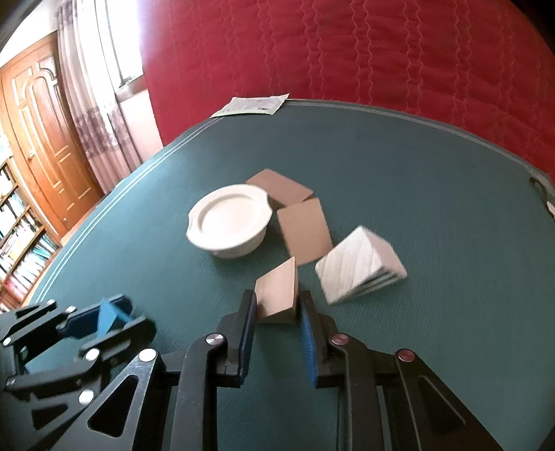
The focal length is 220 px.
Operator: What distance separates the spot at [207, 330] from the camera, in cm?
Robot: about 12.2 centimetres
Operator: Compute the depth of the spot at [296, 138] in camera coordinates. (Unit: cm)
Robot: about 28.3 centimetres
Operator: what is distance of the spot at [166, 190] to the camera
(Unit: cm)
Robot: about 24.3 centimetres
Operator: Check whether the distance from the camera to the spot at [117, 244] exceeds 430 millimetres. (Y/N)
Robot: N
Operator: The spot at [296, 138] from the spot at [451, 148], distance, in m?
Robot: about 0.233 metres
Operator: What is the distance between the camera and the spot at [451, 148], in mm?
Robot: about 239 millimetres
